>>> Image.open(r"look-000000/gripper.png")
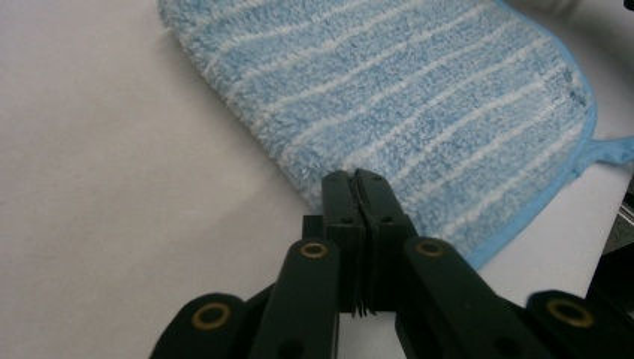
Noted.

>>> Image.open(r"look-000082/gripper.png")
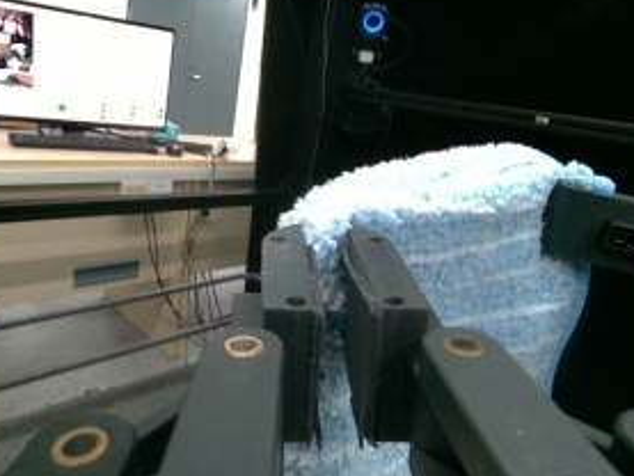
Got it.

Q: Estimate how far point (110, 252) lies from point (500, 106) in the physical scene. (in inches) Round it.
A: Estimated: 46 in.
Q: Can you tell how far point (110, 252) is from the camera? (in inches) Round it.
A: It's roughly 60 in from the lens.
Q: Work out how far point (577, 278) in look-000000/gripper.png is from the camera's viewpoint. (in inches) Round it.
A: Close to 5 in.
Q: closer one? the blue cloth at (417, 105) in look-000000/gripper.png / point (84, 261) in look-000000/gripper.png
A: It looks like point (84, 261) in look-000000/gripper.png is nearer.
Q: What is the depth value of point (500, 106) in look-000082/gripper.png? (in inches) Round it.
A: Roughly 47 in.
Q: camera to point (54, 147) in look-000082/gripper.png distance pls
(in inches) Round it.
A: Around 56 in.
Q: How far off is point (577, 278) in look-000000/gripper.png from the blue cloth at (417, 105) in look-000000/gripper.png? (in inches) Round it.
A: 4 in
